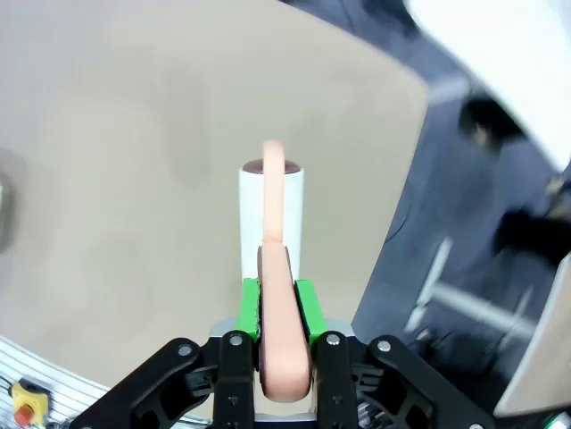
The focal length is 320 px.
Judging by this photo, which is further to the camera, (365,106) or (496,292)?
(496,292)

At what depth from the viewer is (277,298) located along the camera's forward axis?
5.29 inches

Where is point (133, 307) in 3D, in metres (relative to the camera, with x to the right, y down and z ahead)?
(-0.198, 0.110, 0.378)

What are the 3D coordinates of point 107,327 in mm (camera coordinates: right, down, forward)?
(-238, 141, 370)

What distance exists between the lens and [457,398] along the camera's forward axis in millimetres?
78

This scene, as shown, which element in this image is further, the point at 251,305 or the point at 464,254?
the point at 464,254

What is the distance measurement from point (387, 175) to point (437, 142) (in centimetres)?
115.9

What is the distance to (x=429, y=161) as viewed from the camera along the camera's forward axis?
1413mm

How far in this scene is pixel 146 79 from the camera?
0.356 m

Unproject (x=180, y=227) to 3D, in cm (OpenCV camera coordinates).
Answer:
(-13.0, 0.7, 38.6)

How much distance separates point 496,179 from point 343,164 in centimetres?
152.8

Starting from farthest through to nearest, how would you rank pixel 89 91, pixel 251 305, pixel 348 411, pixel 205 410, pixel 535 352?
pixel 535 352 → pixel 205 410 → pixel 89 91 → pixel 251 305 → pixel 348 411

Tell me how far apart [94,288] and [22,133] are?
23.3 centimetres

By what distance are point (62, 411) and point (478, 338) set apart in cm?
192.7

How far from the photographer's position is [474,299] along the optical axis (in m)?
1.567

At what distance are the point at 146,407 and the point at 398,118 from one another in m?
0.468

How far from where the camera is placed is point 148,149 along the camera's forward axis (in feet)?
1.203

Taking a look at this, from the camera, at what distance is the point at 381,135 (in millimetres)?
439

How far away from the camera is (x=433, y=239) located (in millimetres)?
1476

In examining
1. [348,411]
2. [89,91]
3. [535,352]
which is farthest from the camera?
[535,352]

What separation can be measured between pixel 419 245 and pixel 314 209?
3.961ft

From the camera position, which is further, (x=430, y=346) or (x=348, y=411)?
(x=430, y=346)

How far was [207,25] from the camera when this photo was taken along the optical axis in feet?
1.197
